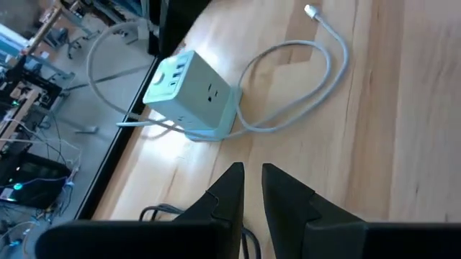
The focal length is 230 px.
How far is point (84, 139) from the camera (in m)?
2.844
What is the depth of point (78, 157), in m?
2.701
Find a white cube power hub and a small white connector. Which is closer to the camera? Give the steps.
White cube power hub: at (189, 94), depth ≈ 25.2 cm
Small white connector: at (310, 11), depth ≈ 30.3 cm
Depths: 25.2 < 30.3
Closer: white cube power hub
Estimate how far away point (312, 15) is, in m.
0.297
